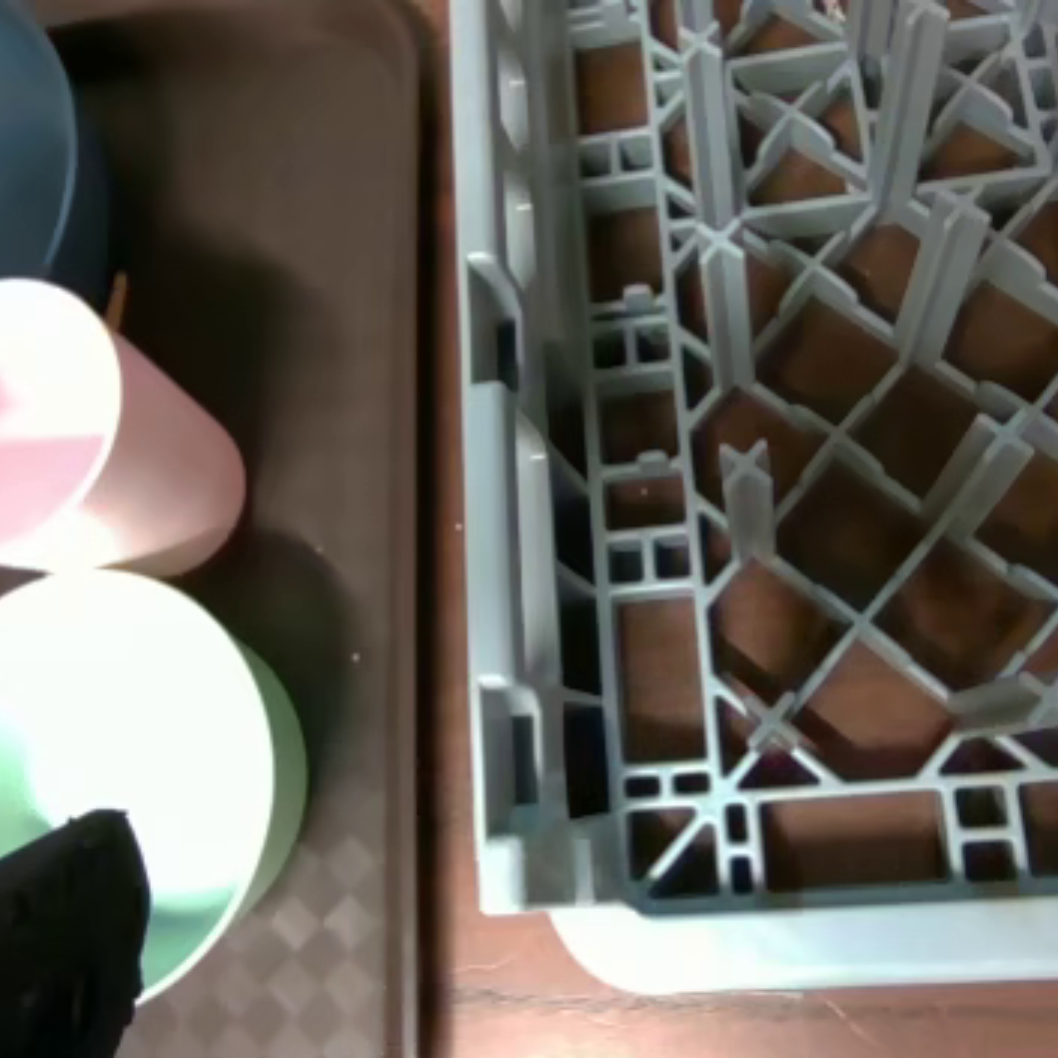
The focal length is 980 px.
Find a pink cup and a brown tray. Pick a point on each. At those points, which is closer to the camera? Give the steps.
Pink cup: at (115, 469), depth ≈ 24.4 cm
Brown tray: at (247, 94), depth ≈ 36.3 cm
Depths: 24.4 < 36.3
Closer to the camera: pink cup
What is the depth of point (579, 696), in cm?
25.8
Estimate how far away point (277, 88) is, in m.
0.361
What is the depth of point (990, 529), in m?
0.280
